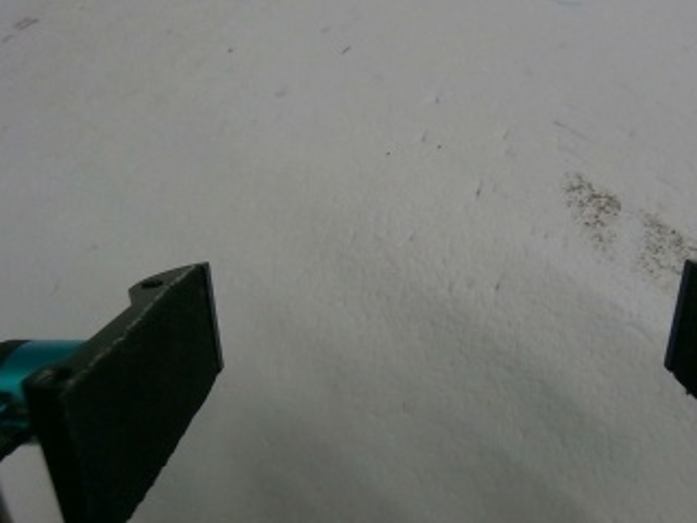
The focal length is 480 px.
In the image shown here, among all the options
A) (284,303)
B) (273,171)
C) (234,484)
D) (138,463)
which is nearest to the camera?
(138,463)

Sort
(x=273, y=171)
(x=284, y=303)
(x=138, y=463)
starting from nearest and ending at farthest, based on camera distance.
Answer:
(x=138, y=463) < (x=284, y=303) < (x=273, y=171)

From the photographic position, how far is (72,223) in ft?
0.50

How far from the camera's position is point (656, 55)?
0.17 metres

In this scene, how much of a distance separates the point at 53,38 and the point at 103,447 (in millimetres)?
189

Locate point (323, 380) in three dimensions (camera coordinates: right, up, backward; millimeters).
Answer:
(-6, -31, -125)

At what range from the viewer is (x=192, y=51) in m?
0.19

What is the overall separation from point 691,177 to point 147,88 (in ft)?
0.63

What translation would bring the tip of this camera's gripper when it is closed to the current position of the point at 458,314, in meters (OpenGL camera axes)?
(0.012, -0.009, -0.019)

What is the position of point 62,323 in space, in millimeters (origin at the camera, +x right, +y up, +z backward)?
(-78, -17, -137)

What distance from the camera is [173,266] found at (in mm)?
143

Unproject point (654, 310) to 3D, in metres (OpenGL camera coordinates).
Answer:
(0.087, -0.014, -0.127)

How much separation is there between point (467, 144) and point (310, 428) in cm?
10.3

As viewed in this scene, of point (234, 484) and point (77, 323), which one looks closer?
point (234, 484)

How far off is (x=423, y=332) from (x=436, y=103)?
0.281ft

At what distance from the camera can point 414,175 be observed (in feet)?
0.50

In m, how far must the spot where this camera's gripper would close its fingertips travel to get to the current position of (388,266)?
0.03

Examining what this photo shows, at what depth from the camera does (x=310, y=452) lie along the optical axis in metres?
0.12

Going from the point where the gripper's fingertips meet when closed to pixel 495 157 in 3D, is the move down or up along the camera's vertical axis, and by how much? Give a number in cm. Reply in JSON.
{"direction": "up", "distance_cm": 4.1}

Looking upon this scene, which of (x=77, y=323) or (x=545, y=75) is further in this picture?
(x=545, y=75)

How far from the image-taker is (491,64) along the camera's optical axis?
175 mm

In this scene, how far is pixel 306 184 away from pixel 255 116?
1.38 inches

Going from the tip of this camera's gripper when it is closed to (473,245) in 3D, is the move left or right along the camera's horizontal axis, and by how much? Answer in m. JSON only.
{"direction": "right", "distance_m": 0.019}

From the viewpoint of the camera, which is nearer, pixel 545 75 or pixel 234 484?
pixel 234 484

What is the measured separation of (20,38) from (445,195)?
0.18 metres

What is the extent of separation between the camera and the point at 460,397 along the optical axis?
12.0 centimetres

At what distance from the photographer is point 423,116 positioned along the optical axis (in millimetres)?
165
